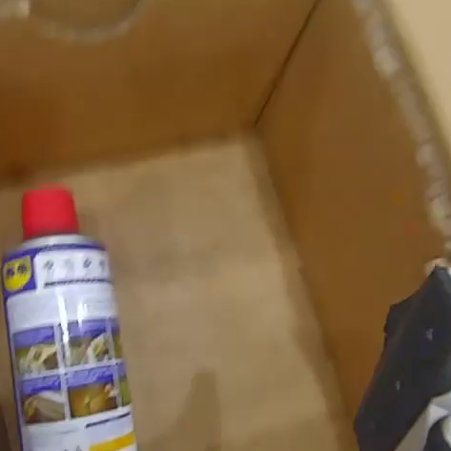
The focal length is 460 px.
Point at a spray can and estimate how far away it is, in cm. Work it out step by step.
Position in the image: (71, 371)
Opposite edges: (13, 375), (123, 358)
Apparent span = √((123 − 13)² + (375 − 358)²) = 111 px
True span ≈ 5.8 cm
Distance = focal length × true span / apparent span = 460 × 5.8 / 111 = 24.0 cm
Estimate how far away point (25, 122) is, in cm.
25.8
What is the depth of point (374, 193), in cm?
21.8
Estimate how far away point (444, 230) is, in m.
0.178
